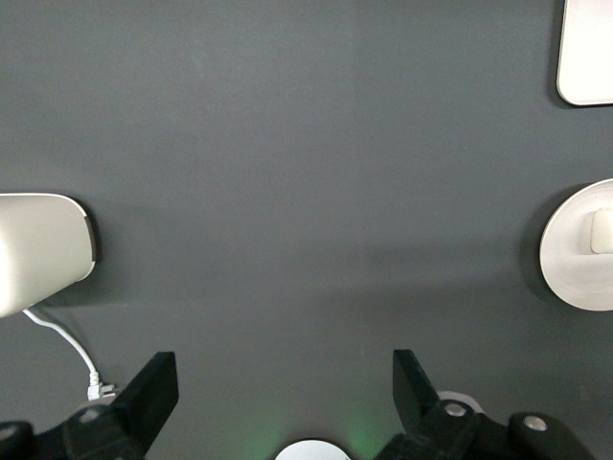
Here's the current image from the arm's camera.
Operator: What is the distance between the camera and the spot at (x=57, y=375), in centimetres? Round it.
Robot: Close to 62 cm.
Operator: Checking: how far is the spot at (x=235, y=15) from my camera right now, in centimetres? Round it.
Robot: 49 cm.
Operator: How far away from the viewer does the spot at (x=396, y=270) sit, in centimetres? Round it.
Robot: The spot at (x=396, y=270) sits about 56 cm away.
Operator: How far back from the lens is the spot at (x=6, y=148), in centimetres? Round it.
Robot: The depth is 54 cm.
